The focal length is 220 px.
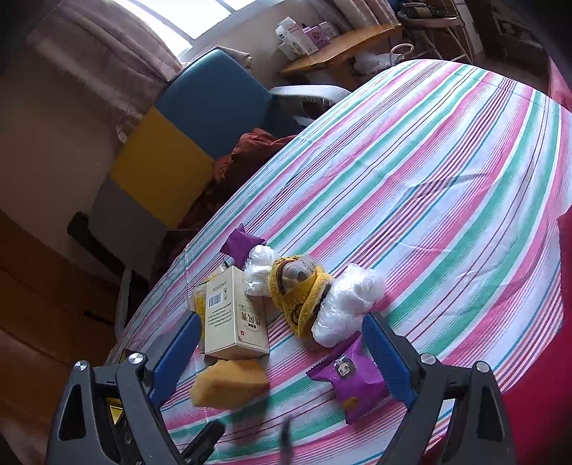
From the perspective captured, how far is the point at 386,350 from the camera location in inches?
3.16

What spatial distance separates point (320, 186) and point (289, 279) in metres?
0.166

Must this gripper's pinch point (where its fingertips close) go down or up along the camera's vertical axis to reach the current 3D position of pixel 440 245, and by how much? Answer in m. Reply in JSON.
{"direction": "up", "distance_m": 0.040}

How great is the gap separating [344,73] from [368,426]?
0.967m

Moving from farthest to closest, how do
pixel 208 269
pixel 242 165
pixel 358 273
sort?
1. pixel 242 165
2. pixel 208 269
3. pixel 358 273

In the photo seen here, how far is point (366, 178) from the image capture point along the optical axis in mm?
257

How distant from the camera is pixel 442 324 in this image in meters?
0.133

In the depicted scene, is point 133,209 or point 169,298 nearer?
point 169,298

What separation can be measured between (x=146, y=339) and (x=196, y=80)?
95.5 cm

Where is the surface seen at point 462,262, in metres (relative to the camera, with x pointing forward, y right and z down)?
(0.142, 0.157, 0.011)

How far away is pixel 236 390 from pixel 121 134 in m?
1.262

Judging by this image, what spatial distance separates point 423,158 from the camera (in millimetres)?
212

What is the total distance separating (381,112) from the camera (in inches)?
11.68

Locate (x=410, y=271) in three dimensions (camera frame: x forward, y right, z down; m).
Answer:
(0.174, 0.117, 0.020)

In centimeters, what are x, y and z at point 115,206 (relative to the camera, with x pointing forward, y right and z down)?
(84.2, -81.4, -21.0)

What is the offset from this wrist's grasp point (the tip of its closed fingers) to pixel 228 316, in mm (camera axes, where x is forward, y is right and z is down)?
(87, -55, 33)

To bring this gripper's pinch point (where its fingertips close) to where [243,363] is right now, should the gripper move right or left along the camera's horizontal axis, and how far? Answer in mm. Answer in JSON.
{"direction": "left", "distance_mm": 39}

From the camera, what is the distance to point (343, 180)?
281 millimetres

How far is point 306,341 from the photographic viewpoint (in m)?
0.206

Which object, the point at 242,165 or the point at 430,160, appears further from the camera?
the point at 242,165

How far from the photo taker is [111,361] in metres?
0.594

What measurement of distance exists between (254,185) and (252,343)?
0.306 m

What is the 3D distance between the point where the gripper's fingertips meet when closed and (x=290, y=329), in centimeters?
10.7

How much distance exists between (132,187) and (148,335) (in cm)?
73.1

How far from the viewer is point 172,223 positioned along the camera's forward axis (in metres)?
0.948

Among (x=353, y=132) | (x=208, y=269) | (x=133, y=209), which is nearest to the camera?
(x=353, y=132)

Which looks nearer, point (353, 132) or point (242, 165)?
point (353, 132)
